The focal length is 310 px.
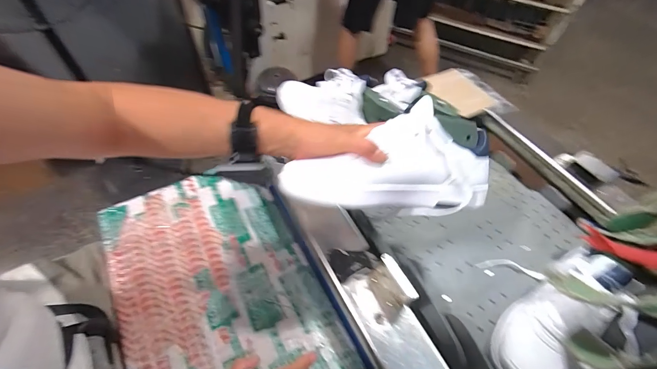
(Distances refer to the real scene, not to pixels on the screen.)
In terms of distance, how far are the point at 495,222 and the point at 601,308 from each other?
219mm

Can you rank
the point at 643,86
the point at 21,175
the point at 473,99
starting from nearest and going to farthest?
the point at 473,99 < the point at 21,175 < the point at 643,86

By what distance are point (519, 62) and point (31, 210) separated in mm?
2651

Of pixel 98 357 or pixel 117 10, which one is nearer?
pixel 98 357

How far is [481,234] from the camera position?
60.1cm

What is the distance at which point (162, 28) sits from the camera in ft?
4.032

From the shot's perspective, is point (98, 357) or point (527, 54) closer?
point (98, 357)

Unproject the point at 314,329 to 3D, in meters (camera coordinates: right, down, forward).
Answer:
(-0.023, 0.238, 0.511)

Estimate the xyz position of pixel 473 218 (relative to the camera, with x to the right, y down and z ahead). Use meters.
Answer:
(0.290, 0.068, 0.620)

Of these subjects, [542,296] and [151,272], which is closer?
[542,296]

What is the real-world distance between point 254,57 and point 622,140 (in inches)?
82.84

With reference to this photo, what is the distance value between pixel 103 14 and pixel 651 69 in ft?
8.861

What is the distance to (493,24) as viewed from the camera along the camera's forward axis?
1.917 metres

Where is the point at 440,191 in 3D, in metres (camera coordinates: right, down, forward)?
(0.144, 0.009, 0.399)

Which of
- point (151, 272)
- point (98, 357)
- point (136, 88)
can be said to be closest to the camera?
point (136, 88)

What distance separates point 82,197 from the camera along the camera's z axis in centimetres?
141.9

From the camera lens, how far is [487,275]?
0.547m

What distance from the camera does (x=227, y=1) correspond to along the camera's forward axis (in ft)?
3.486

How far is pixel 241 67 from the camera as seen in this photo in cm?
131.8

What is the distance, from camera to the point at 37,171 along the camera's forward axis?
141.8 centimetres

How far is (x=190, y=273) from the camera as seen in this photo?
1.823 feet

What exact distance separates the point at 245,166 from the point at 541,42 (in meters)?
2.214

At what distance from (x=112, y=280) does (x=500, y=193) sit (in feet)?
2.518
